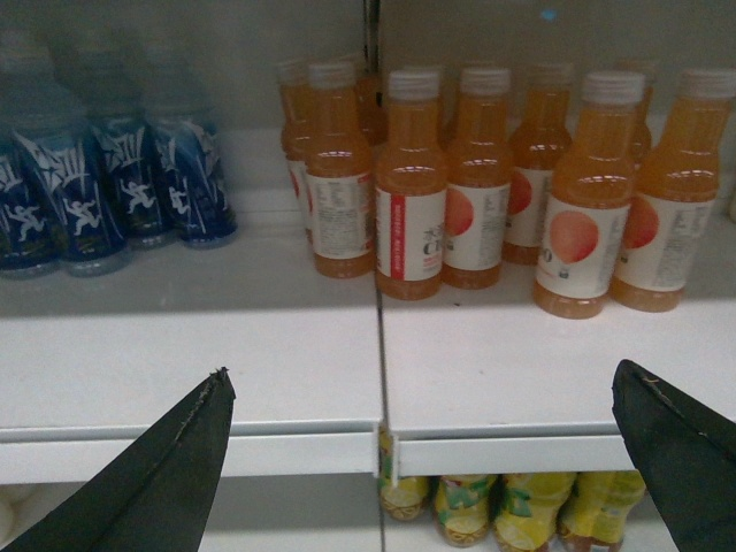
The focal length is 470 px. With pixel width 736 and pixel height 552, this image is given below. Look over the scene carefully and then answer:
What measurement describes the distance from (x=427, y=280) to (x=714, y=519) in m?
0.36

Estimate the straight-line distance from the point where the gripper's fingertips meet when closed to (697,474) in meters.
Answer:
0.05

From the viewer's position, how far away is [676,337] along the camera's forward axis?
390mm

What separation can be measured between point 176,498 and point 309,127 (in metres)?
0.43

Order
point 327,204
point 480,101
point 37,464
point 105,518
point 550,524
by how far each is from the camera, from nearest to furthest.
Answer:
point 105,518
point 37,464
point 480,101
point 327,204
point 550,524

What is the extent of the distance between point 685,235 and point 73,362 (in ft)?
1.66

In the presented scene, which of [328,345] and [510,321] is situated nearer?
[328,345]

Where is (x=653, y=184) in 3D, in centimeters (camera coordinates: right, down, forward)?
(22.1, -8.4, 37.4)

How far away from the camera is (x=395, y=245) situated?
410mm

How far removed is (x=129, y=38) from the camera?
465mm

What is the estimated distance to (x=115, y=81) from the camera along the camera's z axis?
0.46m

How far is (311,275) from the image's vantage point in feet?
1.56

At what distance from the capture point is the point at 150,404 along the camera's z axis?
12.77 inches

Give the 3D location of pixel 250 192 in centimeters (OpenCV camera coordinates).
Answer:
(-16.0, -11.7, 56.8)

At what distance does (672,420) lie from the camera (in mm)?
82

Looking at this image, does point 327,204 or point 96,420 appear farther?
point 327,204

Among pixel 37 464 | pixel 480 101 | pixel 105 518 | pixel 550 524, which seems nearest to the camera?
pixel 105 518

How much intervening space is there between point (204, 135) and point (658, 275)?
45.6cm

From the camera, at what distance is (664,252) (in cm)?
38.9

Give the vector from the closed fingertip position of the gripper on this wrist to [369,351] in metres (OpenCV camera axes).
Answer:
(-0.017, 0.028, 0.271)

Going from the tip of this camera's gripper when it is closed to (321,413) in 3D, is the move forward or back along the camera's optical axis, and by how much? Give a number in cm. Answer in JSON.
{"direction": "forward", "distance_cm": 21.1}

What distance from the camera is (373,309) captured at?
0.42 m

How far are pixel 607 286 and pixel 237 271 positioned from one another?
0.36m

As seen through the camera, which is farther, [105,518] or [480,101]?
[480,101]

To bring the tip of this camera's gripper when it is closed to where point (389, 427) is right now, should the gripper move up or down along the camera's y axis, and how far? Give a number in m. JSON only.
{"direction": "down", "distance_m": 0.072}

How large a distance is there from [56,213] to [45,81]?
119 millimetres

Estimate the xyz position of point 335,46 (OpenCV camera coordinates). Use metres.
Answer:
(-0.049, -0.257, 0.490)
